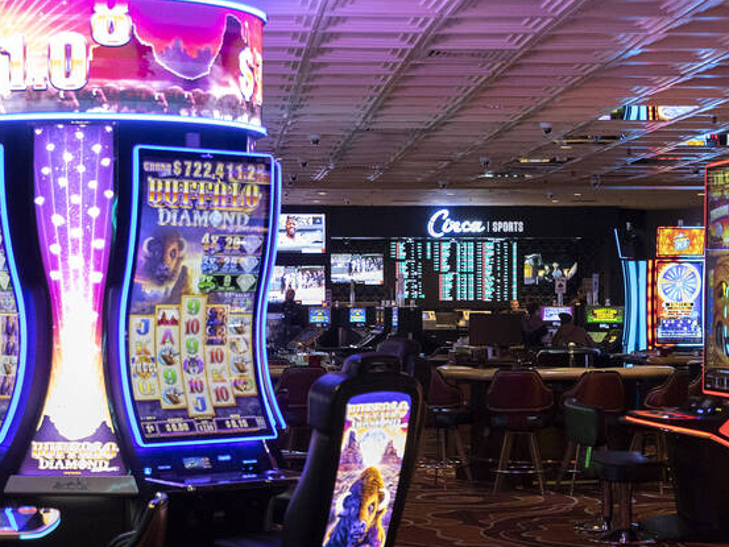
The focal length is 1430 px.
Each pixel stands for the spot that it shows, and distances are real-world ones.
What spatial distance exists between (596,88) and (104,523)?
667cm

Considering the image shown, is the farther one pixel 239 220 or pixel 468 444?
pixel 468 444

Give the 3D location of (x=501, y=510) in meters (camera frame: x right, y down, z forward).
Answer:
(0.92, 1.59, 9.51)

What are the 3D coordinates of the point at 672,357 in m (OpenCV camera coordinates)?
(3.01, 0.82, 13.87)

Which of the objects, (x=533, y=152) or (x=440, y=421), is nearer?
(x=440, y=421)

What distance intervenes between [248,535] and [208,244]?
3.95ft

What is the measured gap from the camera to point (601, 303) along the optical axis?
21305 mm

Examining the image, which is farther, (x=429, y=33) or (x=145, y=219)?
(x=429, y=33)

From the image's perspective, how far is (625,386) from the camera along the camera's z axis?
1129 centimetres

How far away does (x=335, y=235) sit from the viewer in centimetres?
2086

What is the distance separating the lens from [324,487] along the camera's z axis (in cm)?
488

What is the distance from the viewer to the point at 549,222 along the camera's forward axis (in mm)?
21276

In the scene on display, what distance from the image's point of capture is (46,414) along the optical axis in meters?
5.71

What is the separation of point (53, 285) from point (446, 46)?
4.30 metres

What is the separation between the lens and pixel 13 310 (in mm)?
5819

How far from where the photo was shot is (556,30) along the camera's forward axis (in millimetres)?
8877

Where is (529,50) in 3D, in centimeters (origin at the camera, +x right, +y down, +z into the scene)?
(109, -147, 953)

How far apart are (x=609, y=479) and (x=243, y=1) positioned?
3.39 metres

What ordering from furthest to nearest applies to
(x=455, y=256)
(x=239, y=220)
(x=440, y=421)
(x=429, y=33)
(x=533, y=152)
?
1. (x=455, y=256)
2. (x=533, y=152)
3. (x=440, y=421)
4. (x=429, y=33)
5. (x=239, y=220)

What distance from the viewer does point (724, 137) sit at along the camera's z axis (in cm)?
1456

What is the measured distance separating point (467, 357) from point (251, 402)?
19.6 feet

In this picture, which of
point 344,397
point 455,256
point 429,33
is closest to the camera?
point 344,397

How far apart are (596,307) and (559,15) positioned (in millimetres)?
12126
